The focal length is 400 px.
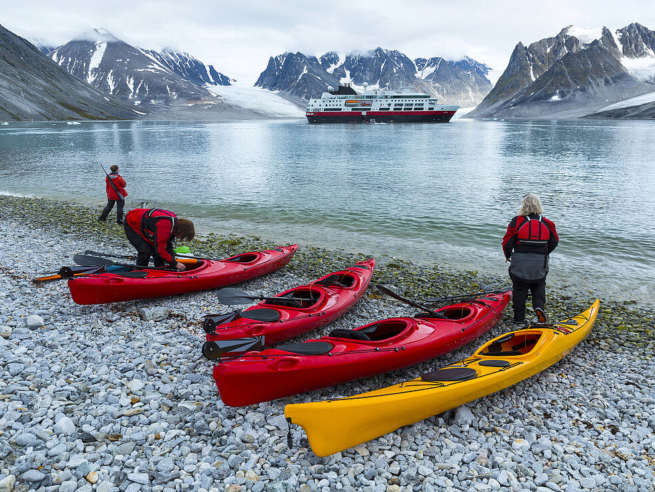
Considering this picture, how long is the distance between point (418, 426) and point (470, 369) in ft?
3.31

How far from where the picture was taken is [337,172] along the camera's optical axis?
30.7 meters

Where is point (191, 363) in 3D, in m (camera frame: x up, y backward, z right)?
(-1.73, -5.99, -2.00)

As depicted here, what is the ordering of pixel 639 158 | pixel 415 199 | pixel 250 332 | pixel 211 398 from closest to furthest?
1. pixel 211 398
2. pixel 250 332
3. pixel 415 199
4. pixel 639 158

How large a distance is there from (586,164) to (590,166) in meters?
0.86

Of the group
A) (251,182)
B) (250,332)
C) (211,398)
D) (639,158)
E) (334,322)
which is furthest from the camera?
(639,158)

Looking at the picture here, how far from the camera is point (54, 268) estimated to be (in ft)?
32.0

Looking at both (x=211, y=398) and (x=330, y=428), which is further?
(x=211, y=398)

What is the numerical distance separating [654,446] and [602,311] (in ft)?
15.2

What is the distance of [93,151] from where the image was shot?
46.9 meters

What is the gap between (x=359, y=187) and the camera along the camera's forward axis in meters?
24.2

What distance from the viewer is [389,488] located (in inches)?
155

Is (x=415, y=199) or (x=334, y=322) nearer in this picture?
(x=334, y=322)

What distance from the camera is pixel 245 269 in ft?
30.6

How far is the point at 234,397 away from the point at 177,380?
1.03m

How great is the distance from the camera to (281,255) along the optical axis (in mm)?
10182

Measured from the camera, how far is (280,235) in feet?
49.2

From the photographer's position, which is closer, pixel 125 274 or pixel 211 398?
pixel 211 398

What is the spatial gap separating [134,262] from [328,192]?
14.5 m

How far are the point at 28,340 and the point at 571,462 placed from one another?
744cm

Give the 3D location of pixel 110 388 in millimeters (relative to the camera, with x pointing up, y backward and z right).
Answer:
(-1809, -5215, -2759)

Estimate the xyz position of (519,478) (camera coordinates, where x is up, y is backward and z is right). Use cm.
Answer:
(-238, -406, 196)

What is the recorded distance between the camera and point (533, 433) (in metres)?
4.72
